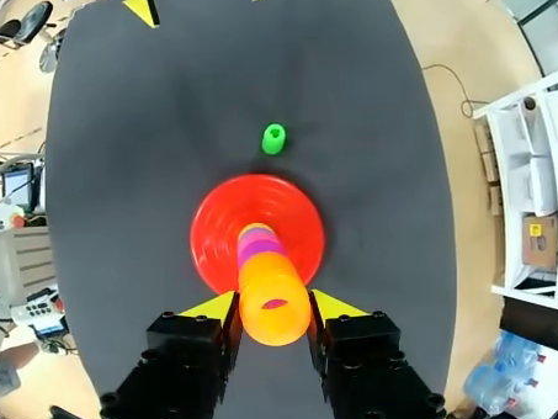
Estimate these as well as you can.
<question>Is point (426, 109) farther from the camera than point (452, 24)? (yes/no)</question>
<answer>no</answer>
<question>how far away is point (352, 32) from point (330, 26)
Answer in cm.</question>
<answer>4.0 cm</answer>
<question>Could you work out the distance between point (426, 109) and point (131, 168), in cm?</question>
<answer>About 47.5 cm apart.</answer>
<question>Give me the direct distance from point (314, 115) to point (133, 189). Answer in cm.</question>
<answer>Approximately 27.6 cm.</answer>
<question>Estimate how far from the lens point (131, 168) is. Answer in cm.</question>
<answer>It's 32.3 cm away.</answer>
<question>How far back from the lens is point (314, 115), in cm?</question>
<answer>Looks like 34.9 cm.</answer>
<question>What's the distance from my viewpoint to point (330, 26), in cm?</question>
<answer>Roughly 35.4 cm.</answer>
